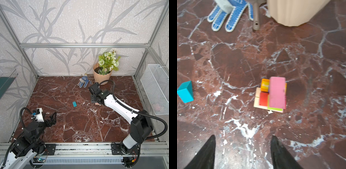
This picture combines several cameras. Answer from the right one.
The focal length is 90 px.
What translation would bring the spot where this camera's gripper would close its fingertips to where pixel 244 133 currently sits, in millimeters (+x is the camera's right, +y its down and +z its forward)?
(-25, 71, 159)

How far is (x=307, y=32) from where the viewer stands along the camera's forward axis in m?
0.331

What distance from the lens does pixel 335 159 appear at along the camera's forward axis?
274 millimetres

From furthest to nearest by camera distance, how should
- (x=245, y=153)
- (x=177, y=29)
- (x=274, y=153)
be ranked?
(x=177, y=29) → (x=245, y=153) → (x=274, y=153)

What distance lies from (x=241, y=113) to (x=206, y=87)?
12.5cm

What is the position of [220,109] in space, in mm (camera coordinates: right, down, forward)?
(-117, 65, 252)

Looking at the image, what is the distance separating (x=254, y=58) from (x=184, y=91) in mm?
217

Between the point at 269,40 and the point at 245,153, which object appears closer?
the point at 245,153

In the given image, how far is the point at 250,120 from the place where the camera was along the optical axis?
10.21 inches

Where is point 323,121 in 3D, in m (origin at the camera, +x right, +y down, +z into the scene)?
(0.158, 0.090, 0.288)

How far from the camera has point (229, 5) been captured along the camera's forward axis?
0.948ft

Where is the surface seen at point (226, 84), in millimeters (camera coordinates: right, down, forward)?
(-103, 1, 267)

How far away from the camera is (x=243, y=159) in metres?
0.239

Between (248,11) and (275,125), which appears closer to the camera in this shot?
(275,125)

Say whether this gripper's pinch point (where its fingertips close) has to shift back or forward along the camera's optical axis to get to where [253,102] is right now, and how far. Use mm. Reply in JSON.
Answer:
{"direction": "forward", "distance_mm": 177}

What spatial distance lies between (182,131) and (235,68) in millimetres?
224

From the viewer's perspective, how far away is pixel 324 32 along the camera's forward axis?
338 mm

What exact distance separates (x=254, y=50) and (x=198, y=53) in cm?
17.9

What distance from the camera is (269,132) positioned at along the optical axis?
0.261 m

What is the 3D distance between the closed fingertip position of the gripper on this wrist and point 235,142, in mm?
184

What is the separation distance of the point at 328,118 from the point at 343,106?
5.1cm

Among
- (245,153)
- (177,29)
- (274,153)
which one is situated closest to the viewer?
(274,153)

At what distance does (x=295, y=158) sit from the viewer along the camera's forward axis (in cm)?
26.0

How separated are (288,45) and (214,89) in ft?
0.841

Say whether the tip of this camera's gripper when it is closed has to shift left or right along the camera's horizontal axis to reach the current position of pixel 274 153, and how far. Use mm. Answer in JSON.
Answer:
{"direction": "right", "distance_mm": 31}

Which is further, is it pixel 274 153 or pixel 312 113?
pixel 312 113

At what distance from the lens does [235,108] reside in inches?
10.18
